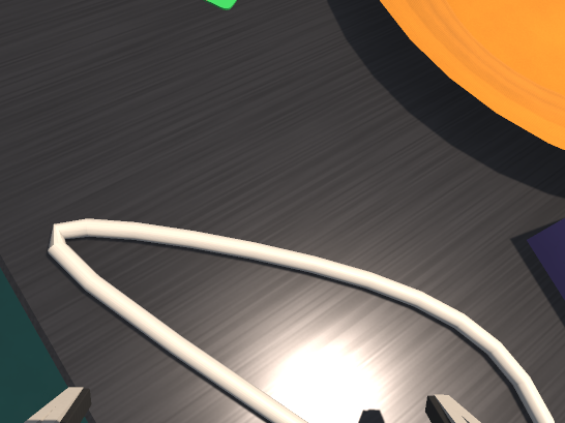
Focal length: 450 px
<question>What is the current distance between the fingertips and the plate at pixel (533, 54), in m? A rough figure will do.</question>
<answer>0.19 m from the fingertips.</answer>
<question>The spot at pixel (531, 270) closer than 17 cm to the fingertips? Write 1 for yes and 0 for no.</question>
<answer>1</answer>
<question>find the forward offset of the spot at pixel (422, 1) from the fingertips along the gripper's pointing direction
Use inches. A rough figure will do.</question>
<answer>4 in forward.</answer>
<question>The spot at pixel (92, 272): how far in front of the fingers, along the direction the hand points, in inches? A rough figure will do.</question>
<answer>Around 1 in to go.</answer>
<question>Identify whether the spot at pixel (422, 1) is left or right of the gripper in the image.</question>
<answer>From what I can see, right.</answer>
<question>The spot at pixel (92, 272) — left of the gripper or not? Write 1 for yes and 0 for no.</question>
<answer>1</answer>
